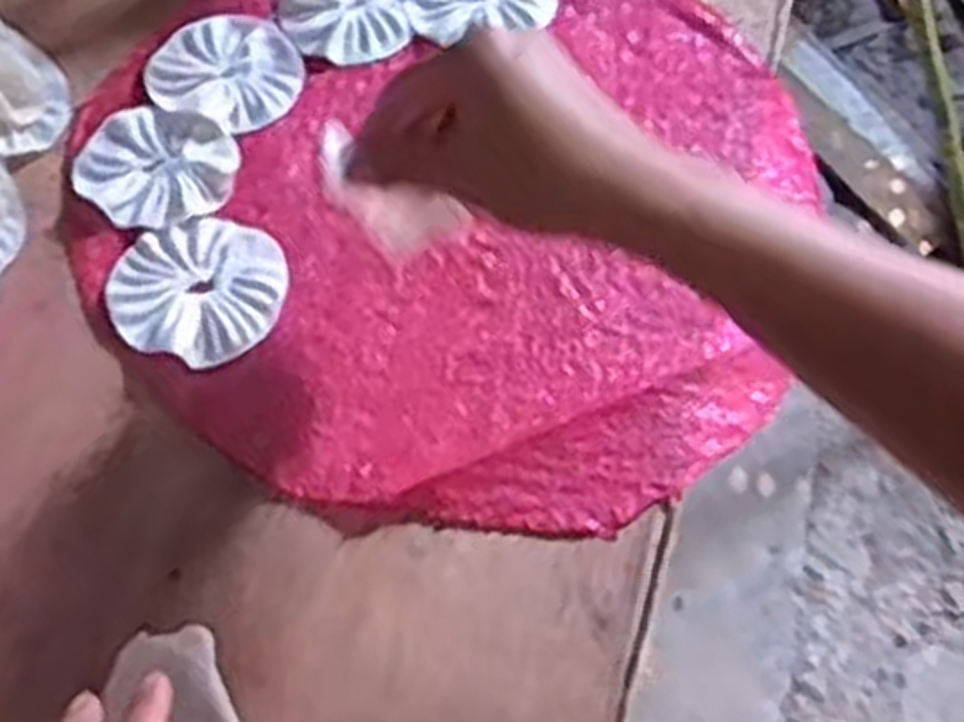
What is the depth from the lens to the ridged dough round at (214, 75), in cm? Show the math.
Edges: (142, 75), (306, 75)
Actual size across the line of sight ≈ 8.5 cm
Size in pixels = 306 − 142 = 164 px
Focal length ≈ 1400 px
Distance = focal length × actual size / size in pixels = 1400 × 8.5 / 164 = 72.6 cm
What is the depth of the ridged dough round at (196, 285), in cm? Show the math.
Edges: (103, 293), (288, 293)
Actual size across the line of sight ≈ 8.7 cm
Size in pixels = 288 − 103 = 185 px
Distance = focal length × actual size / size in pixels = 1400 × 8.7 / 185 = 65.8 cm
